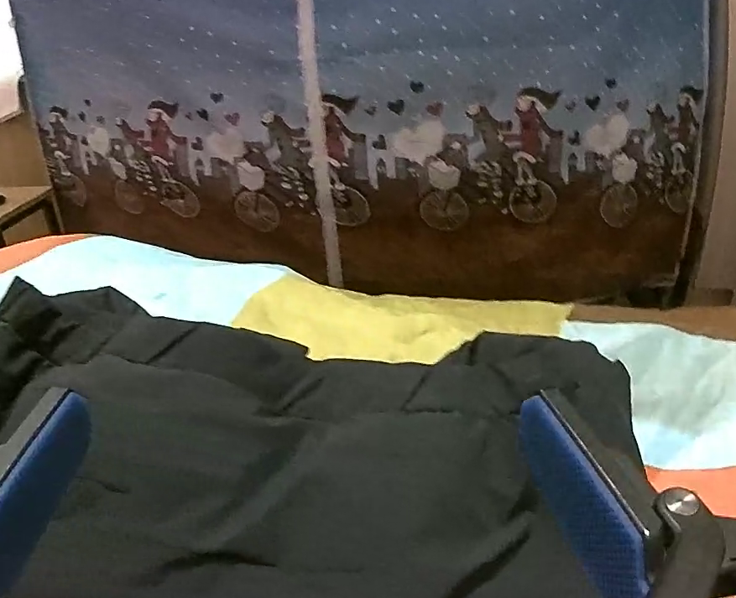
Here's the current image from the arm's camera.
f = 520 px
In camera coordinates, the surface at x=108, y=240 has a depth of 0.623 m.
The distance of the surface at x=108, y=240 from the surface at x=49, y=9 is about 0.721 m.
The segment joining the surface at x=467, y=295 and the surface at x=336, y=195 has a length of 0.344 m.
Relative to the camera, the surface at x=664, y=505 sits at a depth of 0.073 m.
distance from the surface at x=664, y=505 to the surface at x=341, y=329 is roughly 0.425 m
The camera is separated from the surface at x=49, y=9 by 0.864 m.
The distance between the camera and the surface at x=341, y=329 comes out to 0.491 m.
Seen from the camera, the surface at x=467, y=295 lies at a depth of 1.066 m.
